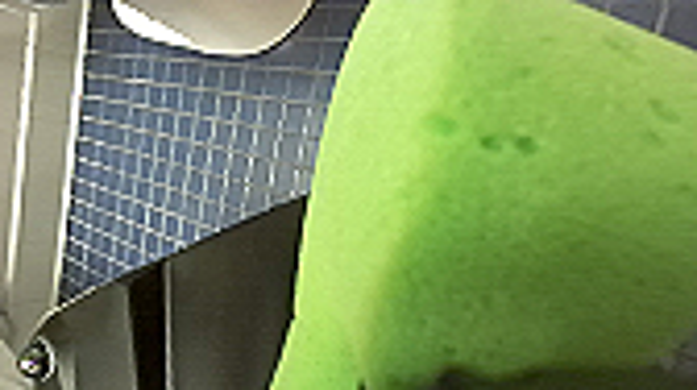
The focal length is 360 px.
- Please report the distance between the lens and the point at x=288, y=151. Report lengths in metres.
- Roughly 0.615 m.
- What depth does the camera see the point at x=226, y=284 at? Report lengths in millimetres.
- Estimated at 381 mm.
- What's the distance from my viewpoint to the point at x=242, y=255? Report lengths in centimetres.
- It's about 37.6 cm away.
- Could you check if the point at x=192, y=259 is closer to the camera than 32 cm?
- No
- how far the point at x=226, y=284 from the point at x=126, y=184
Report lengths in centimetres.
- Close to 58.3 cm.
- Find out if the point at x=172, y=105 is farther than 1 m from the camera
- No
